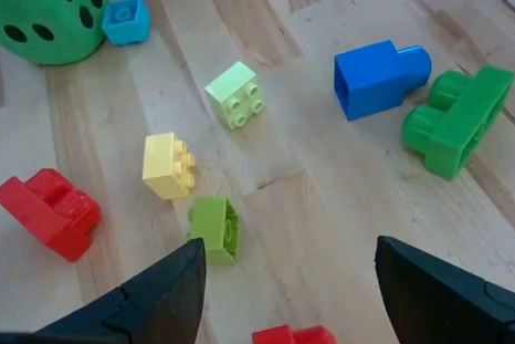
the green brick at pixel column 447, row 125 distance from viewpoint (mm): 199
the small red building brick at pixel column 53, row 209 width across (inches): 1.6
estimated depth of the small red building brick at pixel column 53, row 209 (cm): 22.2
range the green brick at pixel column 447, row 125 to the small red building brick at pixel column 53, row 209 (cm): 23.8
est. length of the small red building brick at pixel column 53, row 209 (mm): 66
